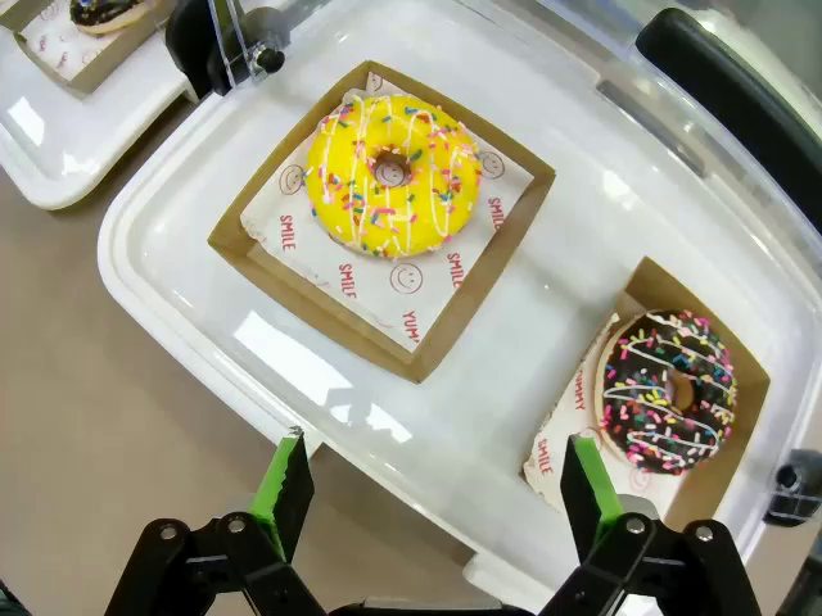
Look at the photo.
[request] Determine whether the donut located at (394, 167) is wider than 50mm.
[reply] yes
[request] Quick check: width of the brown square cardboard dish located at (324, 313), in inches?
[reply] 5.3in
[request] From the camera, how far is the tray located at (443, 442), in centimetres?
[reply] 23.7cm
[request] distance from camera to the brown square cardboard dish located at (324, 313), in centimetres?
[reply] 23.6cm
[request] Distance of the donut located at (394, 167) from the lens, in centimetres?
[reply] 24.4cm
